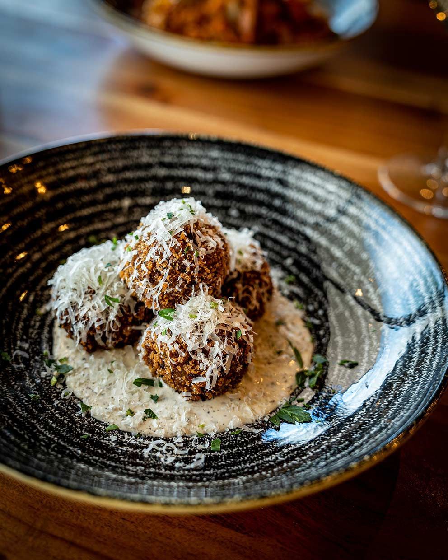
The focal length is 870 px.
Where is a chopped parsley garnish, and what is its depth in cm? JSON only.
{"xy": [291, 415], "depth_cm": 40.2}
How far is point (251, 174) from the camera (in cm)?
52.6
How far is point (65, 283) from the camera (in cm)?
42.3
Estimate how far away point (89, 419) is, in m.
0.393
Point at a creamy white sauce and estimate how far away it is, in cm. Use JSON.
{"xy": [172, 403], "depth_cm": 40.6}
